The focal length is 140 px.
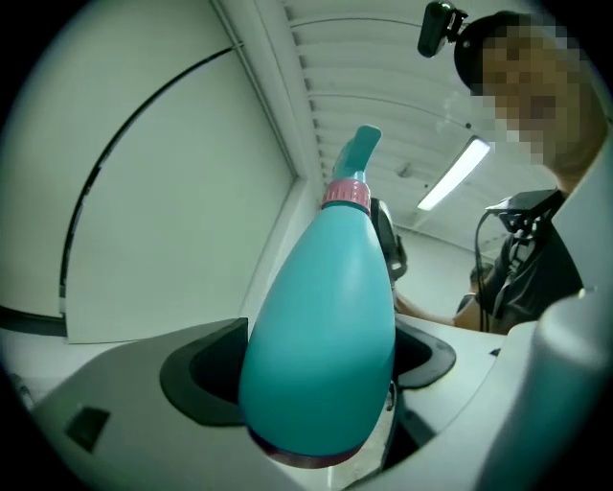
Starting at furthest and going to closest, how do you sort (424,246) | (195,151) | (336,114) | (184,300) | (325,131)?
1. (424,246)
2. (325,131)
3. (336,114)
4. (184,300)
5. (195,151)

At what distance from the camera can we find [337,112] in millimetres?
1223

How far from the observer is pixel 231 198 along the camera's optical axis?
1.122 meters

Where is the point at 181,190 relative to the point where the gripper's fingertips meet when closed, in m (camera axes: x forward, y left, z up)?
(0.590, 0.824, 0.402)

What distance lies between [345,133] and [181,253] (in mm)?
2026

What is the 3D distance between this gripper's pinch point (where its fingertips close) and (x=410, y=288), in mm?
2987

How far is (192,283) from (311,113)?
2.062 metres

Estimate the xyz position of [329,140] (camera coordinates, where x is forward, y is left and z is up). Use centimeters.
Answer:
(163.5, -23.2, 136.8)

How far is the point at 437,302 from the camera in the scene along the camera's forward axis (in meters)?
2.234

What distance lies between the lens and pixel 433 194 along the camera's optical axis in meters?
1.305

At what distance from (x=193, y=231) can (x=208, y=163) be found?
49.5 cm

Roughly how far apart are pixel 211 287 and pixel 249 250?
57.8 centimetres

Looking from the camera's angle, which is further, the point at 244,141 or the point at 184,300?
the point at 244,141

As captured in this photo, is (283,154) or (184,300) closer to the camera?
(184,300)

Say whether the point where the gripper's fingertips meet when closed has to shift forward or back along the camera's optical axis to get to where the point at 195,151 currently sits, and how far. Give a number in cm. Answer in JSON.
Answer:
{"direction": "forward", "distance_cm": 58.5}

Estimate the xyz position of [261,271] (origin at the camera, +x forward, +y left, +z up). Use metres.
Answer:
(1.809, 0.651, -0.342)

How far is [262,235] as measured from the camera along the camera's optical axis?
1748 millimetres

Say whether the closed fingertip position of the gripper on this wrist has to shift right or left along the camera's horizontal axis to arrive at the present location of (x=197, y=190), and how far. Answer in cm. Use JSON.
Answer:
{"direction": "left", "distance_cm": 78.5}

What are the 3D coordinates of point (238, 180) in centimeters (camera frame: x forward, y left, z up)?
(113.5, 63.4, 57.1)

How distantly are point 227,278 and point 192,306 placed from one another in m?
0.430

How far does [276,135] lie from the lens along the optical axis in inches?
53.24

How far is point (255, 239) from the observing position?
1616 millimetres

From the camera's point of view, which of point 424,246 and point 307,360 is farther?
point 424,246

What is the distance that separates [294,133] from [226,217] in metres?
1.135

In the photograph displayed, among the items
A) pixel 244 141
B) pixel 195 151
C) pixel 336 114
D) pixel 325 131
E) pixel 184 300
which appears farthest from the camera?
pixel 325 131

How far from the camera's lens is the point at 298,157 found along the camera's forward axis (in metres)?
1.685

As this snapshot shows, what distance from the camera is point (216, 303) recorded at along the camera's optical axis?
1.238m
